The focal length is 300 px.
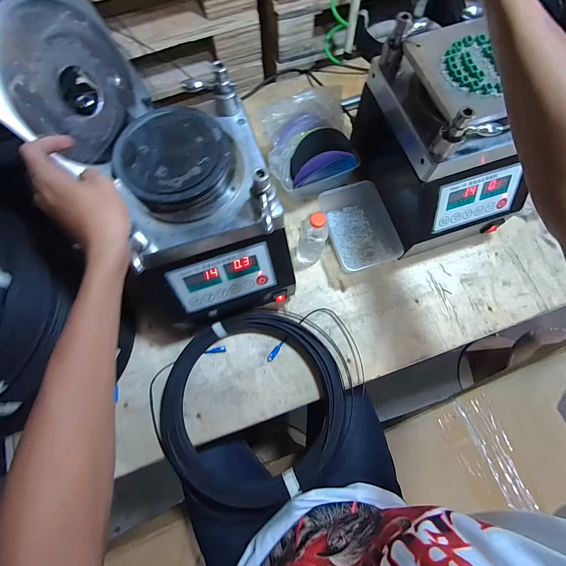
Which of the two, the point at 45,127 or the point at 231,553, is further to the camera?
the point at 231,553

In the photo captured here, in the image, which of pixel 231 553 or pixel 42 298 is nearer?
pixel 42 298

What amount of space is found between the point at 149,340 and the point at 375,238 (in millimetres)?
506

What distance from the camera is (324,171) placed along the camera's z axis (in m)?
0.59

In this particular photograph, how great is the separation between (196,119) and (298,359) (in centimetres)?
43.1

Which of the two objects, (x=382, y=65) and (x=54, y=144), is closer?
(x=54, y=144)

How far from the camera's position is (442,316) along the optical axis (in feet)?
1.96

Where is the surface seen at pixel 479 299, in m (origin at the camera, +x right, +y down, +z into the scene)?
(0.401, 0.033, 0.607)

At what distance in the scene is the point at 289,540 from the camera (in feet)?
1.45

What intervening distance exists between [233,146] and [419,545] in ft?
1.53

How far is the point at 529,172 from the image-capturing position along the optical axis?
287mm

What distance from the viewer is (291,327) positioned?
1.829ft

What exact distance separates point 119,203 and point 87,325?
0.422 ft

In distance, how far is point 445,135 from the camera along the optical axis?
394mm

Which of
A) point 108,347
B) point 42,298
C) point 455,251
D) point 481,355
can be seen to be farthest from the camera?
point 481,355

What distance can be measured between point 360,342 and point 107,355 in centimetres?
43.9

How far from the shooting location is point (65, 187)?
0.29 meters

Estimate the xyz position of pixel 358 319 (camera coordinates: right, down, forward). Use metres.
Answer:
(0.151, 0.073, 0.593)

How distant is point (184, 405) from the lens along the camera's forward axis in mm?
547

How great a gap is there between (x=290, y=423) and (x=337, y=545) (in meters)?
1.00

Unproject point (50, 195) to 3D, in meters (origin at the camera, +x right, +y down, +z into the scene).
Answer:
(-0.228, -0.085, 0.292)

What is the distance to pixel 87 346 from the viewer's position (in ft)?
0.86

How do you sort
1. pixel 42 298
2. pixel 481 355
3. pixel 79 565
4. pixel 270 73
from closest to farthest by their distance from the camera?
1. pixel 79 565
2. pixel 42 298
3. pixel 270 73
4. pixel 481 355
